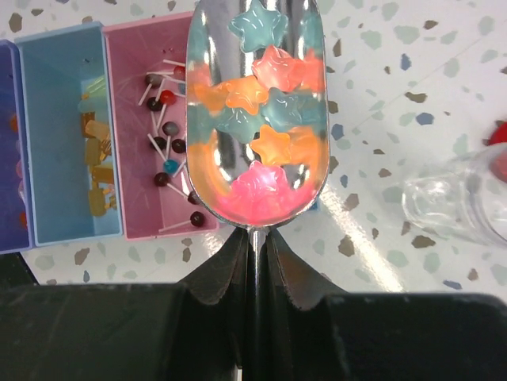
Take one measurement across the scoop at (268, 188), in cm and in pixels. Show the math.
Actual size ≈ 5.1 cm
Endpoints: (195, 190), (321, 188)
Apparent size = √((321 - 195)² + (190 - 188)²) = 126 px
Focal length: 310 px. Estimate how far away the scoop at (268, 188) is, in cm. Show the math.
Depth = focal length · actual size / apparent size = 310 · 5.1 / 126 = 12.5 cm
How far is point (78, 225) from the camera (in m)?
0.284
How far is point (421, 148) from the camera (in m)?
0.287
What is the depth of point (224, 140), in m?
0.126
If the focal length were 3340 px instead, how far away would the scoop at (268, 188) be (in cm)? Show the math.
Depth = focal length · actual size / apparent size = 3340 · 5.1 / 126 = 135.2 cm
